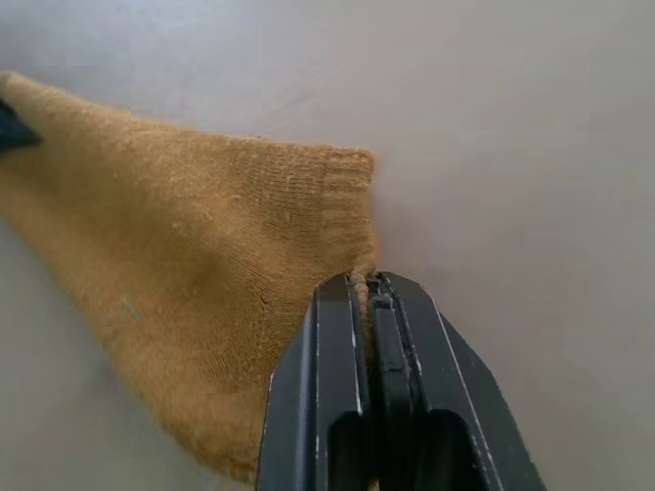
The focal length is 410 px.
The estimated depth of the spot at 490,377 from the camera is 6.1 cm.
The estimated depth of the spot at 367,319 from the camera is 7.5 cm.
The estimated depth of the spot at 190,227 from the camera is 11.2 cm.
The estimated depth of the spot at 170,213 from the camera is 11.5 cm.
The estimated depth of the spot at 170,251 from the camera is 11.5 cm.
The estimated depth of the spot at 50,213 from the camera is 14.1 cm.
